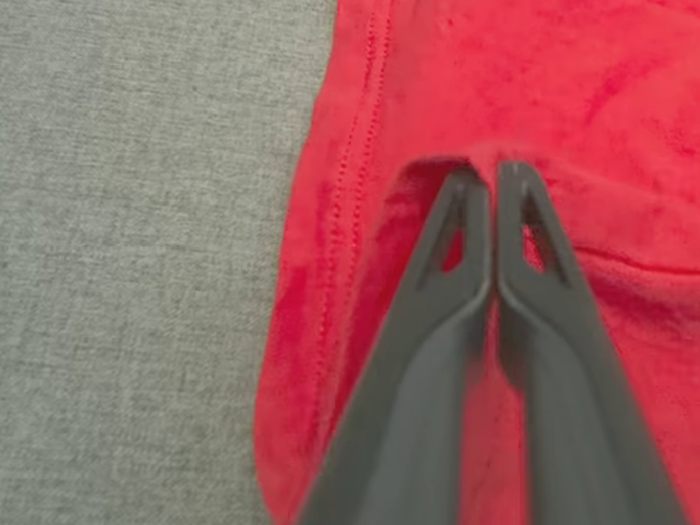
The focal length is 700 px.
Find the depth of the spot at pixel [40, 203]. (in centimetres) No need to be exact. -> 17
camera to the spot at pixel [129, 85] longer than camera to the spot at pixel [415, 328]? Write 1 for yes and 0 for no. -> 1
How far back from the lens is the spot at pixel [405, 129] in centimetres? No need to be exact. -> 18
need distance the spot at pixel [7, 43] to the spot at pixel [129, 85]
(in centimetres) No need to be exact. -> 4
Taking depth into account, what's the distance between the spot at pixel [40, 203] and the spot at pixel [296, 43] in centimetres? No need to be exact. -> 8
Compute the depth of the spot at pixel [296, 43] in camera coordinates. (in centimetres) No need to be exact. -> 20
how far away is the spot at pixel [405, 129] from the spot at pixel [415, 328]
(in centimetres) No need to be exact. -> 11
